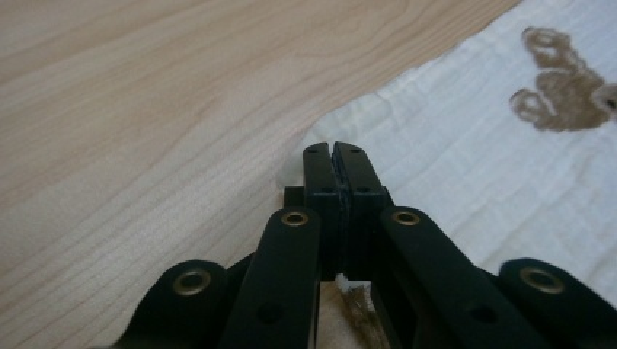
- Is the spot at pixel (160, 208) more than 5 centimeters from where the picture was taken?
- Yep
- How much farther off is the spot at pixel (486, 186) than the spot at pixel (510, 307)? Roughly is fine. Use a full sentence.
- With the spot at pixel (510, 307) set to zero depth, the spot at pixel (486, 186) sits at 9 centimeters.
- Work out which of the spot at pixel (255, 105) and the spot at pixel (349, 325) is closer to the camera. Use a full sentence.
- Checking the spot at pixel (255, 105) against the spot at pixel (349, 325), the one with less depth is the spot at pixel (349, 325).
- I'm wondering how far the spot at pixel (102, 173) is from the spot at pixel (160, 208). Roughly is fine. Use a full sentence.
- The direct distance between the spot at pixel (160, 208) and the spot at pixel (102, 173) works out to 3 centimeters.
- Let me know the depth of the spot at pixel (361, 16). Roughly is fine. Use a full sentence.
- In this image, the depth of the spot at pixel (361, 16) is roughly 17 centimeters.
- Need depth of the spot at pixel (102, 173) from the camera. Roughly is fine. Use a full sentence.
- The spot at pixel (102, 173) has a depth from the camera of 12 centimeters.
